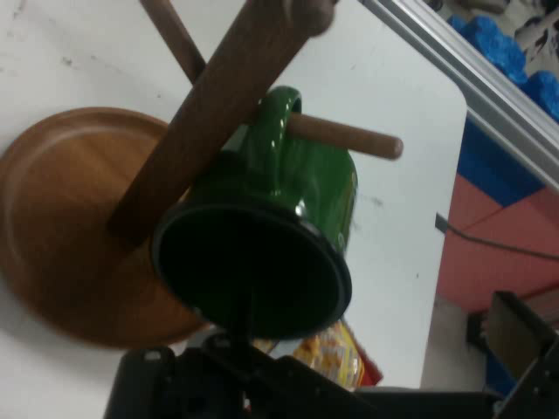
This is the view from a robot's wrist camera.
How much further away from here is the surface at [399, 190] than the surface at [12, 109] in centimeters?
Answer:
16.0 centimeters
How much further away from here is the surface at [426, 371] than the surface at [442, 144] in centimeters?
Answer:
63.0 centimeters
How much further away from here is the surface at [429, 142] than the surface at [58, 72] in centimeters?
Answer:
19.0 centimeters
